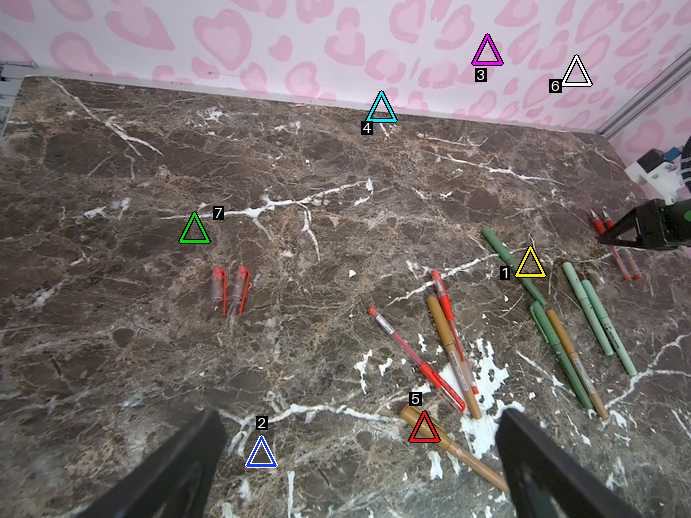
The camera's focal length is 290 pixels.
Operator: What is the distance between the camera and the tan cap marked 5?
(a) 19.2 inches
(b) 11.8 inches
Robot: (b) 11.8 inches
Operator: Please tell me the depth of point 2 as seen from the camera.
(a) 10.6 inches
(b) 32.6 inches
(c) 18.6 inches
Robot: (a) 10.6 inches
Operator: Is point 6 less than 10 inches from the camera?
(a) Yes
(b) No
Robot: (b) No
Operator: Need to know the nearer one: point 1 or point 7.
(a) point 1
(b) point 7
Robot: (b) point 7
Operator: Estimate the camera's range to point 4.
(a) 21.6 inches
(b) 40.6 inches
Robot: (a) 21.6 inches
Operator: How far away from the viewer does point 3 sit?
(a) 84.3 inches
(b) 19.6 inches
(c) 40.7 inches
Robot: (b) 19.6 inches
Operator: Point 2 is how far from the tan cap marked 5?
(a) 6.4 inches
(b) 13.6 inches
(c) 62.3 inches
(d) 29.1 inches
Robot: (a) 6.4 inches
